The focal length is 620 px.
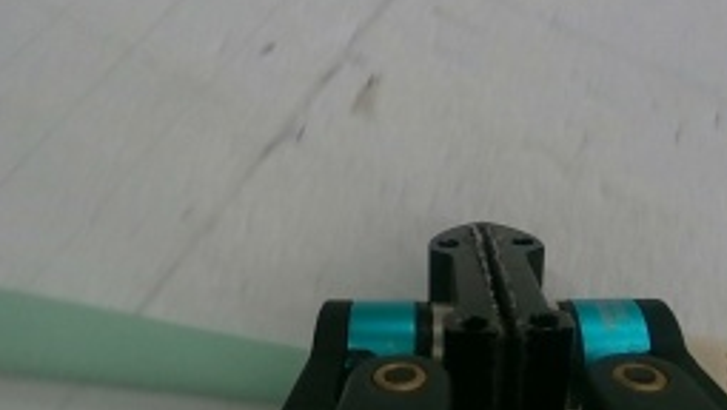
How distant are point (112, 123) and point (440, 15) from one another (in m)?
0.074

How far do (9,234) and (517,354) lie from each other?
0.321 feet

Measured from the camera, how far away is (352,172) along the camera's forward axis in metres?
0.125

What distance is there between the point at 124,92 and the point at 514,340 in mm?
100

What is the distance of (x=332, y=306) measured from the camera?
85mm

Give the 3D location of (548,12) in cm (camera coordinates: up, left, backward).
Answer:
(4.4, -4.3, -14.2)

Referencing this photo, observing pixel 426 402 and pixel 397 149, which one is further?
pixel 397 149

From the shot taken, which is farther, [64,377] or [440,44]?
[440,44]

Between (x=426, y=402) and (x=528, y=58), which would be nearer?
(x=426, y=402)

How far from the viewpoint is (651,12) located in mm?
141

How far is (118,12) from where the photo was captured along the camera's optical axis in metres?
0.145

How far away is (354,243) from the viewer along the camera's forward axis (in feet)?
0.385

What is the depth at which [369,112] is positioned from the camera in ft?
0.429

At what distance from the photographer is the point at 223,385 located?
0.348 feet

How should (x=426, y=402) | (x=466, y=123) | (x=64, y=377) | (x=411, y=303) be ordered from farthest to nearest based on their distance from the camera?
(x=466, y=123) → (x=64, y=377) → (x=411, y=303) → (x=426, y=402)

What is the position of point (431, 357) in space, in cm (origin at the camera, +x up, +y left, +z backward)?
(-1.9, -0.9, -7.7)

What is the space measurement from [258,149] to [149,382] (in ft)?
0.160

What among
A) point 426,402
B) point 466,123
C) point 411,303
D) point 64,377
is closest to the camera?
point 426,402

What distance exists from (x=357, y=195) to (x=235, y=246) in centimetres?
2.5

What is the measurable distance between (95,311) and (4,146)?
42 mm

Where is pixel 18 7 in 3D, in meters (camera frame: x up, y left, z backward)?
(0.043, 0.075, -0.146)

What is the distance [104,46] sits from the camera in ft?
0.461

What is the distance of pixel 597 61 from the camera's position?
5.33 inches
